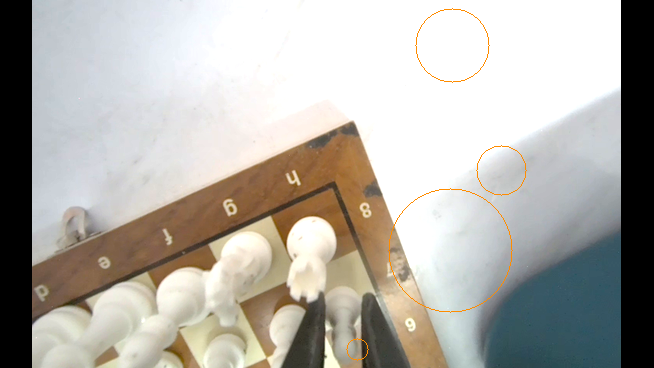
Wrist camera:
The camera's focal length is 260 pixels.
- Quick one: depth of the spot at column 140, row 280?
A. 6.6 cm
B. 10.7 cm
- B. 10.7 cm
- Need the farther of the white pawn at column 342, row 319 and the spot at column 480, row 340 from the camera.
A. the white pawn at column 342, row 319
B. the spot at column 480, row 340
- B. the spot at column 480, row 340
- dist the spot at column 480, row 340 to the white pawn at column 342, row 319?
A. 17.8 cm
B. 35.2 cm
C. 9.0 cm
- C. 9.0 cm
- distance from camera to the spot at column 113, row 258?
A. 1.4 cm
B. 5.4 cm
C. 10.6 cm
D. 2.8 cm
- C. 10.6 cm
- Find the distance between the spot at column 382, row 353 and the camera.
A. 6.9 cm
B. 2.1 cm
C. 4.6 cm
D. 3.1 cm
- A. 6.9 cm
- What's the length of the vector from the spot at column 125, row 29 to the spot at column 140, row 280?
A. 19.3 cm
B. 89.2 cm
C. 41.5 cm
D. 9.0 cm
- D. 9.0 cm
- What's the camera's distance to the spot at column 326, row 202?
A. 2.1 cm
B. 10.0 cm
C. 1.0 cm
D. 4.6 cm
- B. 10.0 cm
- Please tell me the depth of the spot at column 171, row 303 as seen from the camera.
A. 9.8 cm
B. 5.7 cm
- A. 9.8 cm
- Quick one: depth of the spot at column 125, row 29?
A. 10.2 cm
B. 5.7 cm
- A. 10.2 cm
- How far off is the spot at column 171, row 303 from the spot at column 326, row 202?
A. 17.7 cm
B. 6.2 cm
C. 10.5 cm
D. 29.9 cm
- B. 6.2 cm
